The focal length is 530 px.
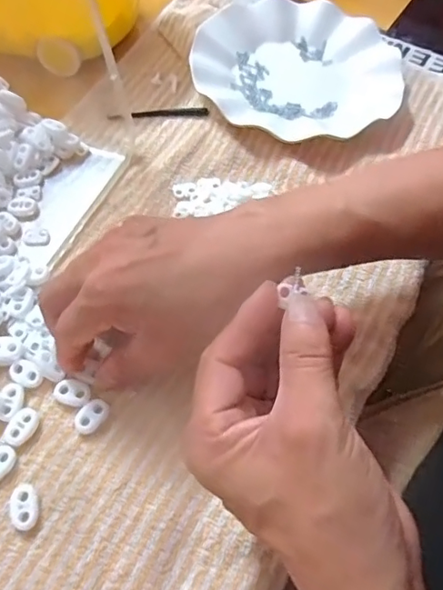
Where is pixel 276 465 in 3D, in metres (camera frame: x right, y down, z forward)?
(0.021, 0.066, 0.223)

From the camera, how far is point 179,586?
0.297 m

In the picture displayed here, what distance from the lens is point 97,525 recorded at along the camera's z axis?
12.06 inches

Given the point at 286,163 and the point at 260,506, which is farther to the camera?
the point at 286,163

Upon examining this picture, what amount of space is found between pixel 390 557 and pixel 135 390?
174mm

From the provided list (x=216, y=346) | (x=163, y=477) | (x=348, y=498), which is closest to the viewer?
(x=348, y=498)

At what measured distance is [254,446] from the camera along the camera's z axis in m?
0.231

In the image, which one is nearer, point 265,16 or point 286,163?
point 286,163

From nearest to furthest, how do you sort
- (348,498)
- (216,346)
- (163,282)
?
(348,498) → (216,346) → (163,282)

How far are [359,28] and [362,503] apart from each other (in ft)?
1.450

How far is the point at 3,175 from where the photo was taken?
1.281ft

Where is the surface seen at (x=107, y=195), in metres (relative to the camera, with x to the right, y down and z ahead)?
(-0.090, -0.079, 0.407)

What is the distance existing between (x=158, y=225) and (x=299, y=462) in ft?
0.517

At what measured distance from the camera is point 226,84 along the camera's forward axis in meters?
0.462

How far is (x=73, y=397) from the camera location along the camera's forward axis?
1.079ft

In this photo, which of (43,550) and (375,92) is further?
(375,92)

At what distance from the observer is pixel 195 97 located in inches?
18.14

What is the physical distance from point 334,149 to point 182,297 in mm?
227

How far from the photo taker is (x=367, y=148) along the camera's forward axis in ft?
1.448

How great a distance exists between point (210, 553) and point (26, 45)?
1.399 ft

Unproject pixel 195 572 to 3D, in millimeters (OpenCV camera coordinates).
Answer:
(-15, 144, 301)

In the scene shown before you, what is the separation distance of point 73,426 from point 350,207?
20.7cm

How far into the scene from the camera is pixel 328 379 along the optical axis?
0.228m
